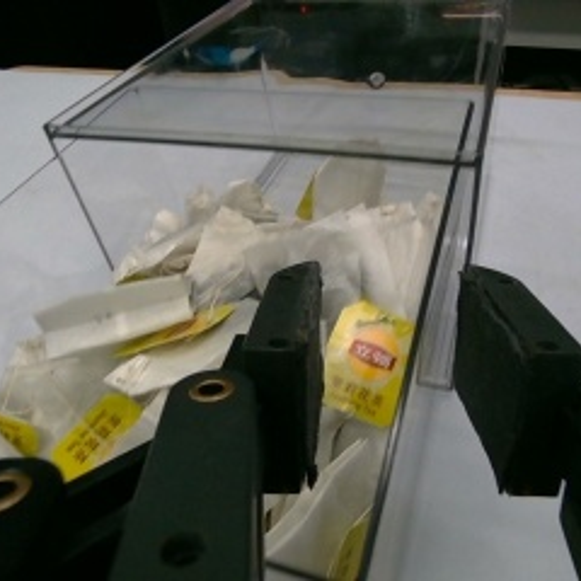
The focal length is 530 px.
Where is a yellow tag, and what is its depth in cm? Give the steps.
Pixel: (371, 337)
Edges: (349, 413), (384, 310)
Size in pixels = √((384 − 349)² + (413 − 310)²) = 109 px
Real size ≈ 3.3 cm
Depth = focal length × real size ÷ size in pixels = 530 × 3.3 ÷ 109 = 16.0 cm
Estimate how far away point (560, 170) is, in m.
0.35
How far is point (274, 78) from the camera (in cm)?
33.8
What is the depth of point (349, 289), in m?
0.17
